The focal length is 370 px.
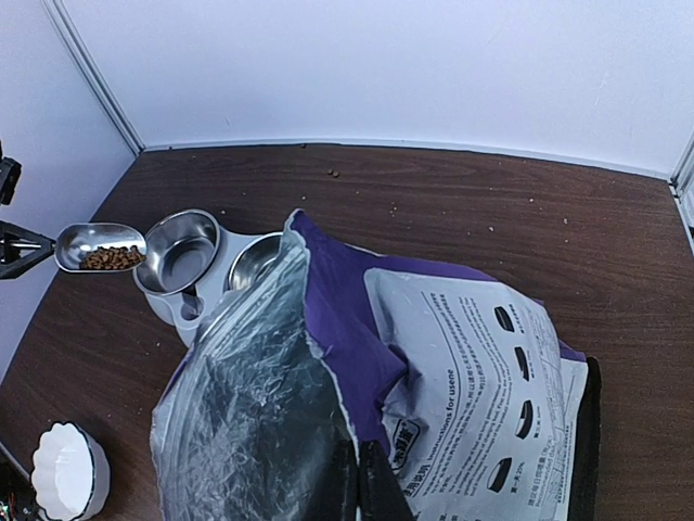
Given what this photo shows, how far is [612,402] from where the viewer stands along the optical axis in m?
0.306

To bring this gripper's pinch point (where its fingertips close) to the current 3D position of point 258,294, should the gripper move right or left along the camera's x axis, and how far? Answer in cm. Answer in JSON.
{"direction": "left", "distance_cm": 4.3}

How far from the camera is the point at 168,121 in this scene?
713mm

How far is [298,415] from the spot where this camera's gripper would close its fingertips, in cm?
5.2

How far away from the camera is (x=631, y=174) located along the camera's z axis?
1.579ft

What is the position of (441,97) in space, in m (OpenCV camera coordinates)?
(0.140, -0.252, 0.529)

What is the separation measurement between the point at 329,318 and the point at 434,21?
1.596 feet

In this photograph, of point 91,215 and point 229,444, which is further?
point 91,215

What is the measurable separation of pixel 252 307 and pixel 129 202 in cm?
65.7

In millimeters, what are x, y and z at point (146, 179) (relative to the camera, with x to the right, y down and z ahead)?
(-437, -167, 688)

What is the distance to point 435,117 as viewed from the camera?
1.852ft

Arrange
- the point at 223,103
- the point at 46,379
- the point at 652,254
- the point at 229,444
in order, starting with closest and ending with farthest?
the point at 229,444
the point at 652,254
the point at 46,379
the point at 223,103

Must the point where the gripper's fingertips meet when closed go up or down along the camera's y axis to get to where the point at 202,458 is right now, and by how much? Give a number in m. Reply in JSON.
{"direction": "down", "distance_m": 0.032}

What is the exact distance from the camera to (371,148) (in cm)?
60.6

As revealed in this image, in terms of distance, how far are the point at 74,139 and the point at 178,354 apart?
1.929 ft

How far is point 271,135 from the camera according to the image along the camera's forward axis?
68.4cm

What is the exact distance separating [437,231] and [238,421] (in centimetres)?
38.8

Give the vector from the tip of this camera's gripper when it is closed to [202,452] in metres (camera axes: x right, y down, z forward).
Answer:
(-0.067, 0.029, 0.043)

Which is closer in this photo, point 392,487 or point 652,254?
point 392,487

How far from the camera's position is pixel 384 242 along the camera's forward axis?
1.581ft

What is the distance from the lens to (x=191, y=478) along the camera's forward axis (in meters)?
0.129

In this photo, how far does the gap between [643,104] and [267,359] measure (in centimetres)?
61.9

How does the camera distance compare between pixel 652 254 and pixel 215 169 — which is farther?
pixel 215 169

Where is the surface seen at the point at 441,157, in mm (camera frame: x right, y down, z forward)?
(143, -160, 562)

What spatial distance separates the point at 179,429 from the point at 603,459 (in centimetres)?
38.2

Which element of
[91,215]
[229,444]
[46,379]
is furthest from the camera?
[91,215]

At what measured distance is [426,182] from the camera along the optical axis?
53.5cm
